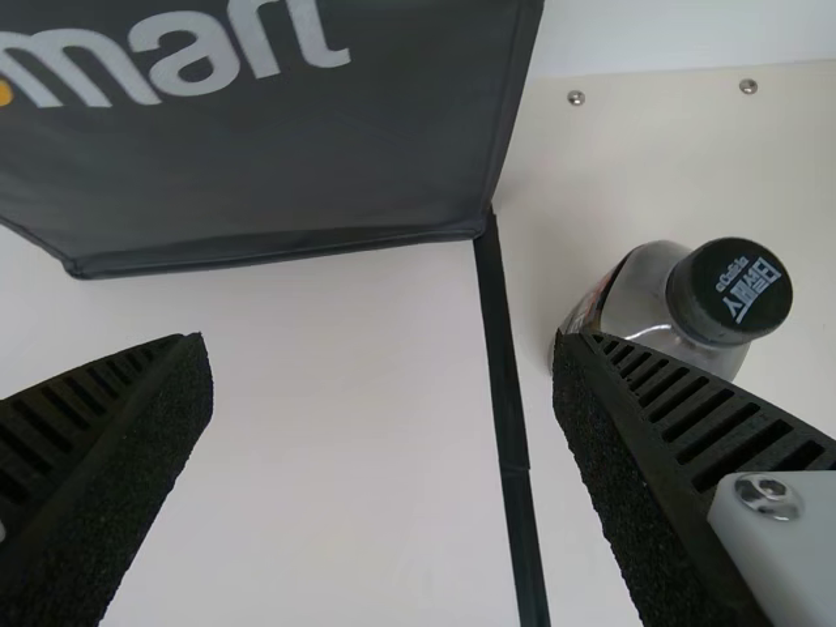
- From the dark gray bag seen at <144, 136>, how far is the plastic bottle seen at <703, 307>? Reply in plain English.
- The actual distance between the dark gray bag seen at <144, 136> and the plastic bottle seen at <703, 307> is close to 22.8 cm.
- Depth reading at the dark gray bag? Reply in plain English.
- The depth at the dark gray bag is 20.8 cm.
